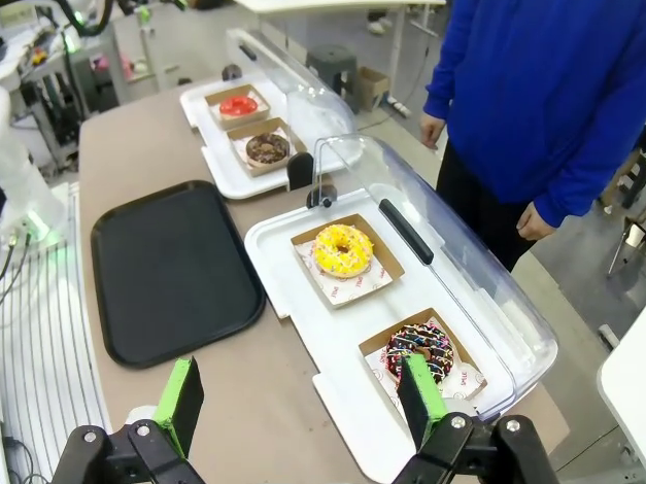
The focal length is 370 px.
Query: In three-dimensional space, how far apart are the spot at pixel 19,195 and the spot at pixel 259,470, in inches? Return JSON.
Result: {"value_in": 30.4}
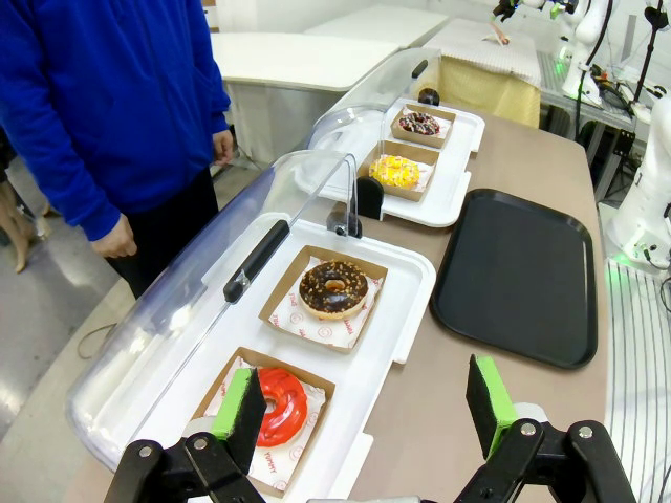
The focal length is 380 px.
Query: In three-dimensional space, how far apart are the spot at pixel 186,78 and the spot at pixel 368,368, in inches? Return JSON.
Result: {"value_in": 25.7}
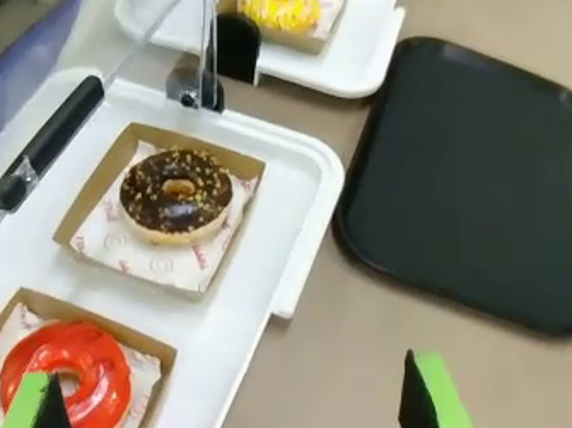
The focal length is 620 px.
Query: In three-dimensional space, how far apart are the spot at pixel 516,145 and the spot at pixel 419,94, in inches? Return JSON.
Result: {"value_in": 4.8}
